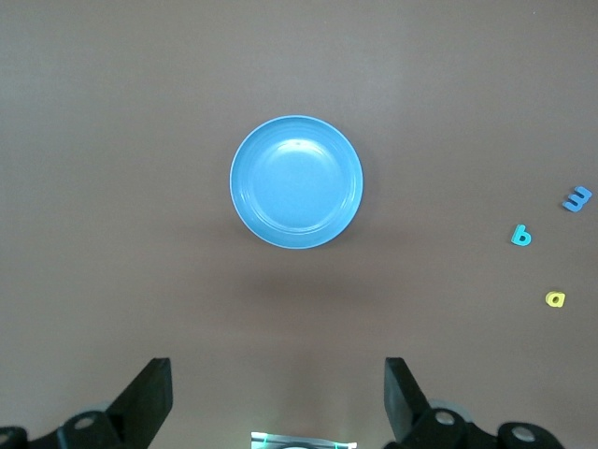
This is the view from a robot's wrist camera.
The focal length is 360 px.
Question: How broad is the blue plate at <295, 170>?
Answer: ~195 millimetres.

